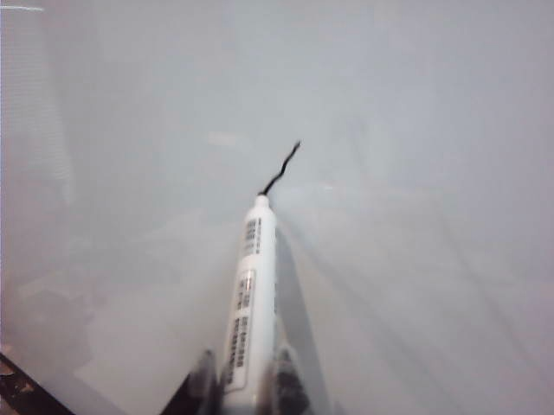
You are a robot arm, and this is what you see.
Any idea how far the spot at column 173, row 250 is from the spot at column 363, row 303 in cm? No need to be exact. ~13 cm
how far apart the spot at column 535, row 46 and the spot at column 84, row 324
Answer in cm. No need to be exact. ~39 cm
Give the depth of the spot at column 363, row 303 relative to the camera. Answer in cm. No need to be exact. ~18 cm
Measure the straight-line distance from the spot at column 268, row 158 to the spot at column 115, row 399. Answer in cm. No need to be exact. ~32 cm
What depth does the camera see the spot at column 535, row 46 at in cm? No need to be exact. ~12 cm
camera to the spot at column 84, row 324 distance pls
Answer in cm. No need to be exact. ~37 cm
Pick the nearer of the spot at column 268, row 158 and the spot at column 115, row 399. the spot at column 268, row 158
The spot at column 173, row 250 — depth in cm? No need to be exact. ~25 cm
